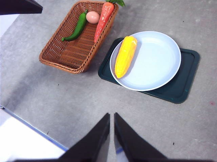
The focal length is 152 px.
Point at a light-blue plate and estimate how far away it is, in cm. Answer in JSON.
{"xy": [156, 64], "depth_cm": 44.1}
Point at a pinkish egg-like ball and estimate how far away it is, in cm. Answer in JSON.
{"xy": [92, 17], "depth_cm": 55.4}
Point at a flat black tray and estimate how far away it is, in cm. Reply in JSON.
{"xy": [183, 91], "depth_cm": 38.8}
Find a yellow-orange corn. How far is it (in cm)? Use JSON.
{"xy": [125, 56], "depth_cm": 43.6}
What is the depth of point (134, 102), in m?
0.42
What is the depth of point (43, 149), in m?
0.44
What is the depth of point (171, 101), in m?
0.39
